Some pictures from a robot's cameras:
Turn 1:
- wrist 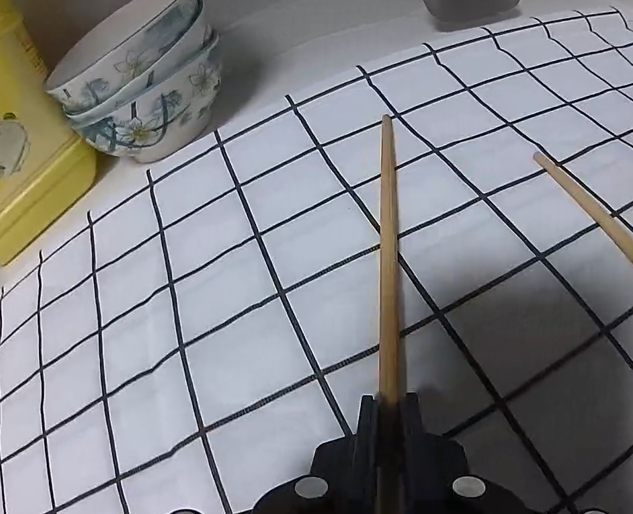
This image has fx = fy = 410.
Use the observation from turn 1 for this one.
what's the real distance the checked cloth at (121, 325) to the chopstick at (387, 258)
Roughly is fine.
13 centimeters
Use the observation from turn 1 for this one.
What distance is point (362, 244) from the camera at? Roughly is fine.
17 centimeters
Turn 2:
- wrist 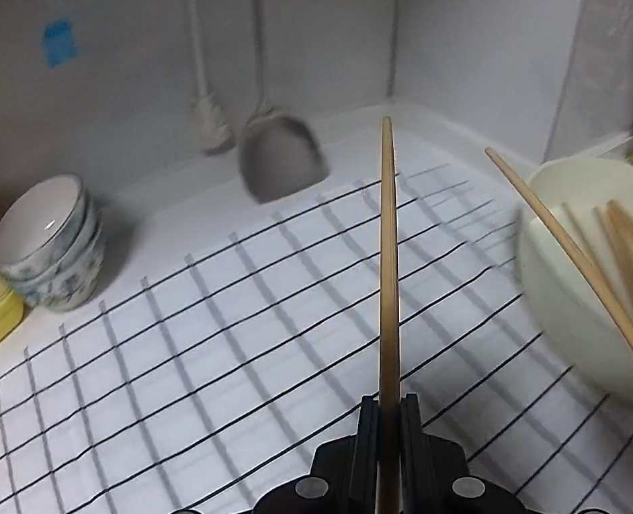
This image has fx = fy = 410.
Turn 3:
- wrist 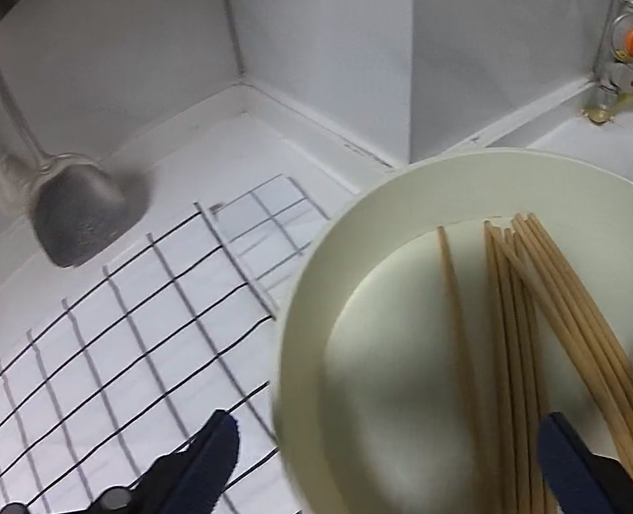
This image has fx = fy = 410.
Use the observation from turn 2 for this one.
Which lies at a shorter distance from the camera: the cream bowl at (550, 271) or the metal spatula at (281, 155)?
the cream bowl
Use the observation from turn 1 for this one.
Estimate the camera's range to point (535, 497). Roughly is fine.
9 centimeters
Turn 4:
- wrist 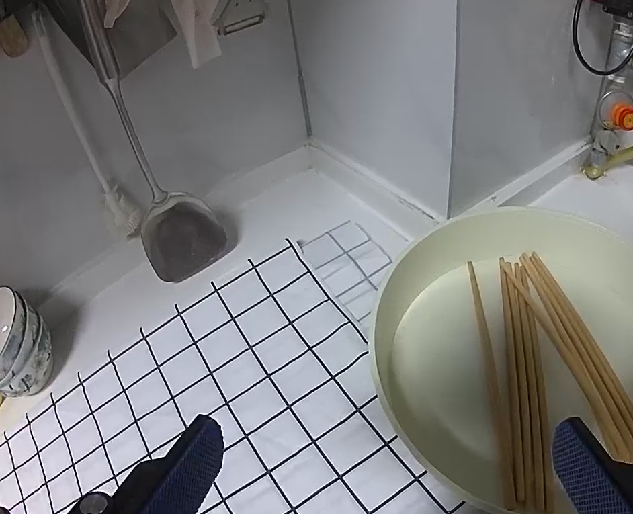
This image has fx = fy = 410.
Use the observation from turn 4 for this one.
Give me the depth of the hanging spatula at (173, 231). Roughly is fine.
44 centimeters
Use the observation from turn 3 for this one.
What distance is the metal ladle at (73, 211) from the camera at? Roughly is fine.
32 centimeters
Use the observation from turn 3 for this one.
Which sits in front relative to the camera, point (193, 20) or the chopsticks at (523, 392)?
the chopsticks at (523, 392)
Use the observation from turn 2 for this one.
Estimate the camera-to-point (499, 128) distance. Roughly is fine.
45 centimeters
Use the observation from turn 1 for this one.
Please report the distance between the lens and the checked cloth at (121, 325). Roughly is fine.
18 centimeters
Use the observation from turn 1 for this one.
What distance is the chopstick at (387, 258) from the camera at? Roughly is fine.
16 centimeters
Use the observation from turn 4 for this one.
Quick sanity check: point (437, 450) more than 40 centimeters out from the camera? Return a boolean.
false
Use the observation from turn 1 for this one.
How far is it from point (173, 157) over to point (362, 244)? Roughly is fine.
14 centimeters
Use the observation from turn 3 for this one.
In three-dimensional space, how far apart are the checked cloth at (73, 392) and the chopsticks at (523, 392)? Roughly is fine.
32 centimeters
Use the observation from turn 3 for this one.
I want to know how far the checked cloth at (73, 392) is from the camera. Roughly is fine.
27 centimeters
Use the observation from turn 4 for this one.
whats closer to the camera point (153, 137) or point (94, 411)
point (94, 411)
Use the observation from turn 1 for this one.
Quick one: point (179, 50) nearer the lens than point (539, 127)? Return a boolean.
false
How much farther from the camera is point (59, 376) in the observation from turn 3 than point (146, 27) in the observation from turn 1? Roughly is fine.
9 centimeters
